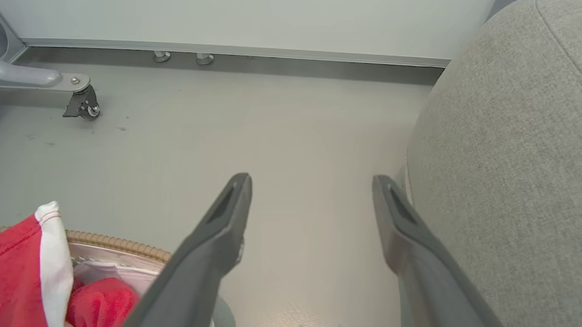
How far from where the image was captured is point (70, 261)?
11.78 inches

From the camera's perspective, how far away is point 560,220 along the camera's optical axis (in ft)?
0.490

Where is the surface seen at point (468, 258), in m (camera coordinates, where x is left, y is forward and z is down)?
(-0.126, 0.210, 0.067)

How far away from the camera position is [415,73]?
0.656m

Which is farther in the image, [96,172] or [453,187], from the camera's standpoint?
[96,172]

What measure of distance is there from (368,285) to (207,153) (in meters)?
0.343

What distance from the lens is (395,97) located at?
61.2 centimetres

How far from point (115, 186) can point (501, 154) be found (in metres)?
0.542

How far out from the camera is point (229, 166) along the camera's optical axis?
0.531 metres

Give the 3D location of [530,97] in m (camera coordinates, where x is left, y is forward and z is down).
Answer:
(-0.154, 0.186, -0.043)

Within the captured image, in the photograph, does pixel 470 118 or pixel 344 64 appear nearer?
pixel 470 118

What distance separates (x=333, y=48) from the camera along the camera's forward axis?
22.44 inches

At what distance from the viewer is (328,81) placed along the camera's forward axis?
0.649 m

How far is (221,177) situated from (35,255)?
27.0 cm

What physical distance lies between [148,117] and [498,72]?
586 millimetres

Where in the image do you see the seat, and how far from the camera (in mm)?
(554, 152), 162 mm

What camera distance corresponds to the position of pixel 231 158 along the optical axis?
0.541m
